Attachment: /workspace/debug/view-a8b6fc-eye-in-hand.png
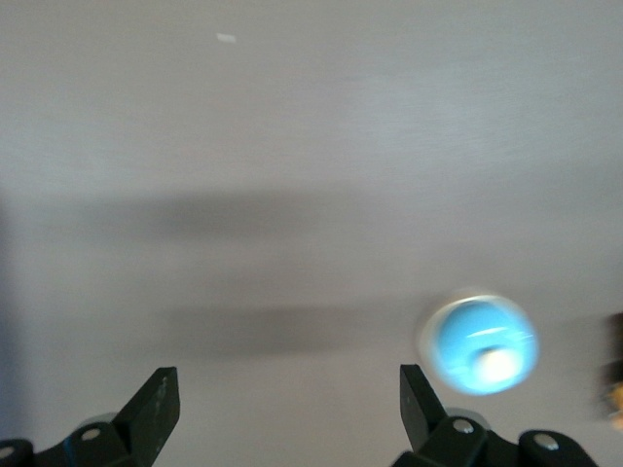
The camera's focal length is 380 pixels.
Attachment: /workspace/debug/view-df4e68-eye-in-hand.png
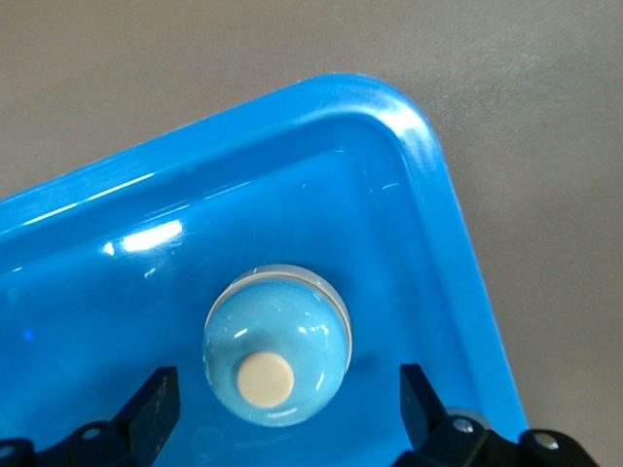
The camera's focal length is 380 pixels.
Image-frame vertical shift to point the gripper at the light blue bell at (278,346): up
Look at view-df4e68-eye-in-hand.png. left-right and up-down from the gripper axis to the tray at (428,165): right by 5.0 cm; up by 8.7 cm
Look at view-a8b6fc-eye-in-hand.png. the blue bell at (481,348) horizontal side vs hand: right
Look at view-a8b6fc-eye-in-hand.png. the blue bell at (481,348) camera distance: 21.2 cm
